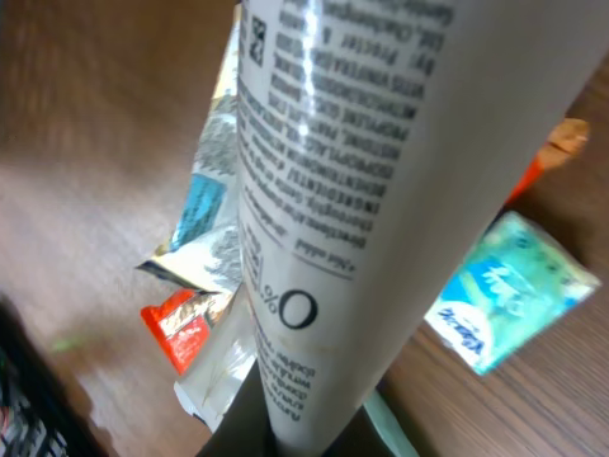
**Is the camera closer to the spot at (x=100, y=309) than to the spot at (x=443, y=434)?**
No.

**Is the spot at (x=575, y=415) further back in the scene than the spot at (x=188, y=66)?**
No.

**i need the depth for the spot at (x=53, y=378)
Answer in centimeters. Number only.**
44.7

**Work out how far the spot at (x=146, y=67) is from the camera's viewpoint. Answer in centimeters. Number only.**
36.0

**Would you say the spot at (x=196, y=19) sits under 10 centimeters away from the camera?**
No.

**How distant is the spot at (x=188, y=66) from the spot at (x=100, y=309)? Answer in centimeters. Number only.**
24.8

